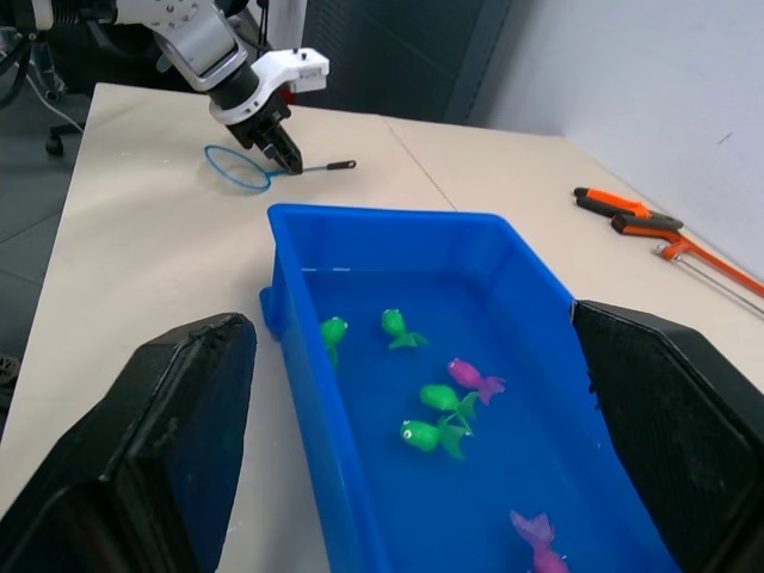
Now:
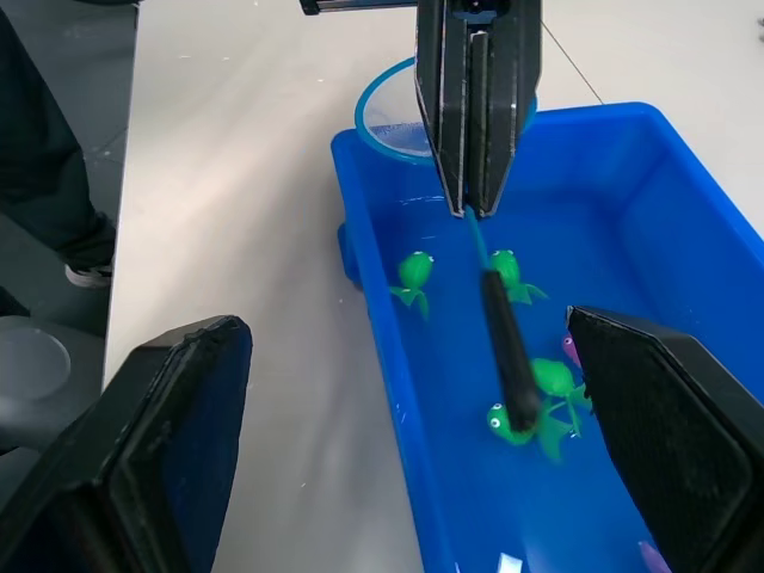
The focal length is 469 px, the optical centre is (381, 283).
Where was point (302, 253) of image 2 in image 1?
hidden
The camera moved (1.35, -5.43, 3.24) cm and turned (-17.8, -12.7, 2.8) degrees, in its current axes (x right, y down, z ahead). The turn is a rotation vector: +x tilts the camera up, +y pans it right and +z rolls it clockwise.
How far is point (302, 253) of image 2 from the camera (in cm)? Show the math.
In image 1: hidden, so can't triangulate
Estimated depth ≈ 29.5 cm
